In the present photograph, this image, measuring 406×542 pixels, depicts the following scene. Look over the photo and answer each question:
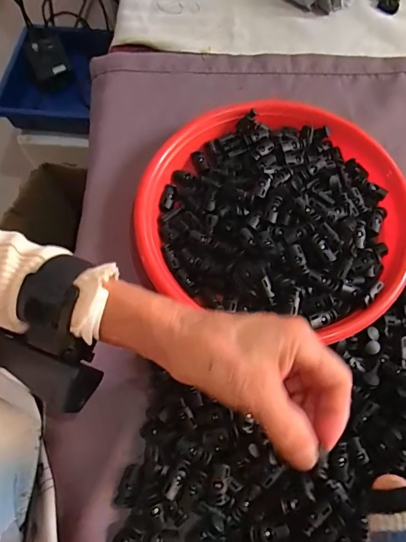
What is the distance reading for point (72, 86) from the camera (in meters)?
0.895

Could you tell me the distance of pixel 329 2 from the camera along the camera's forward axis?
1.654ft

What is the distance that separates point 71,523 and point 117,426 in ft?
0.229

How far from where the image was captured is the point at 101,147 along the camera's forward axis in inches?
18.13

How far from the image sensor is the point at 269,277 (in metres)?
0.359

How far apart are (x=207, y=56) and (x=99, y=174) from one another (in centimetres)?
19.8

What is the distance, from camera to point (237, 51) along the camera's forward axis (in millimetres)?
501

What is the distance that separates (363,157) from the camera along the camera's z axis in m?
0.417

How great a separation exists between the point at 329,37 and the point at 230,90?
14.8 centimetres

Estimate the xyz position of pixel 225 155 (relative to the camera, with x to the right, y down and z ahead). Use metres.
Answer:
(0.025, -0.120, 0.430)

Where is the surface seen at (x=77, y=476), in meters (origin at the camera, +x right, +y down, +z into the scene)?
(-0.094, 0.155, 0.336)

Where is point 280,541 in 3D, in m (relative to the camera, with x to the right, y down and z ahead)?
(0.054, 0.186, 0.295)

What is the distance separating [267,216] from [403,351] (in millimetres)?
161

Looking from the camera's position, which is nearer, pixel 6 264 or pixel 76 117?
pixel 6 264

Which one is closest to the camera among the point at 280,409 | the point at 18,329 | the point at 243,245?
the point at 280,409

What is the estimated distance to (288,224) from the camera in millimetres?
374

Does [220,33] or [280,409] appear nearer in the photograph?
[280,409]

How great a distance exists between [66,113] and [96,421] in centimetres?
65.6

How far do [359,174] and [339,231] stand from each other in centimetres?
9.4

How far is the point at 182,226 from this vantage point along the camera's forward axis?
401 millimetres

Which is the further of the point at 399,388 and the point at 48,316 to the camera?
the point at 399,388

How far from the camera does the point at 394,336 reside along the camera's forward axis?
1.120ft

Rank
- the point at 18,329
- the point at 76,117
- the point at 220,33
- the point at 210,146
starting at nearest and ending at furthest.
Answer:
the point at 18,329
the point at 210,146
the point at 220,33
the point at 76,117
